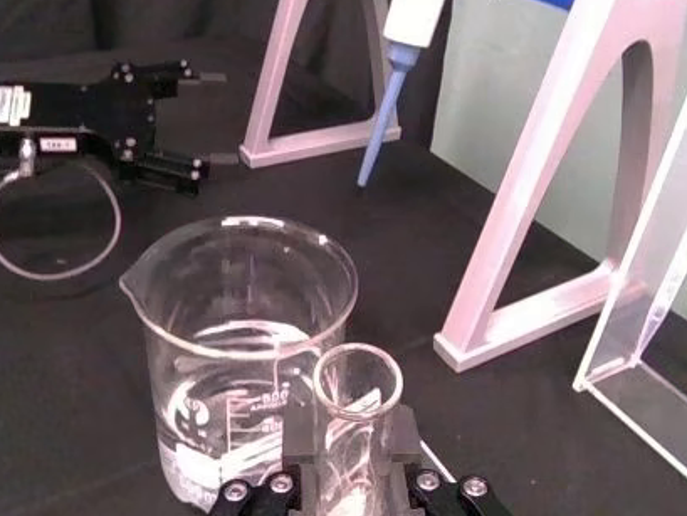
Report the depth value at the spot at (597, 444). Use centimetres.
approx. 37.3 centimeters

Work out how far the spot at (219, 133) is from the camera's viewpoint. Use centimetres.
approx. 64.3 centimeters

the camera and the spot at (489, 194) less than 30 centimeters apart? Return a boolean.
false

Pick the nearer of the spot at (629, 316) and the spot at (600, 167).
the spot at (629, 316)

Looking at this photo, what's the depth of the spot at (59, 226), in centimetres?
approx. 48.6 centimeters

